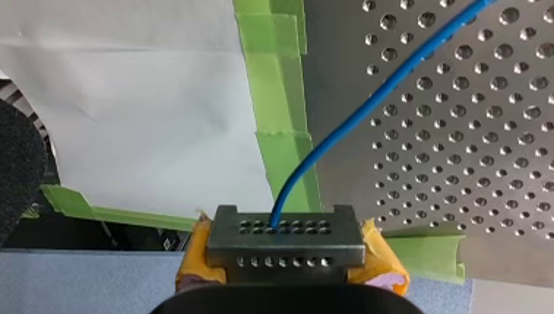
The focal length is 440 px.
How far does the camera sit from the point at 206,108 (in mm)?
339

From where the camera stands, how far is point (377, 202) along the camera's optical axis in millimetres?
353

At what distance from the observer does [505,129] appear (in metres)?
0.27

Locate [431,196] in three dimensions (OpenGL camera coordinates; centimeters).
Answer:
(11.6, -3.0, -32.8)

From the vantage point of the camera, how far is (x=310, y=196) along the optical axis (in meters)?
0.37

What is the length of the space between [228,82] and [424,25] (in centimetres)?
13.5

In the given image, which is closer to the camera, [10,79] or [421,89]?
[421,89]

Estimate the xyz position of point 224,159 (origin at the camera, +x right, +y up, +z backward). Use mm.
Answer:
(-45, -3, -372)

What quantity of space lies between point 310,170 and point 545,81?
6.57 inches

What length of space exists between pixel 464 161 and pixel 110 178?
1.113 ft

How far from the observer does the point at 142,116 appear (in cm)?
37.5

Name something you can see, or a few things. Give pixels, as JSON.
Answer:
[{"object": "blue cable", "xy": [373, 98]}]

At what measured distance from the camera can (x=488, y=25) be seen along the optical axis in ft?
0.77

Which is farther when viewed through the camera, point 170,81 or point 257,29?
point 170,81

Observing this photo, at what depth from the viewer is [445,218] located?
34.1cm

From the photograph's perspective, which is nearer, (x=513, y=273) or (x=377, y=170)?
(x=377, y=170)

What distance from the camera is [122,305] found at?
51.2cm

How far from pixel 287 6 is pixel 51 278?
0.43 m
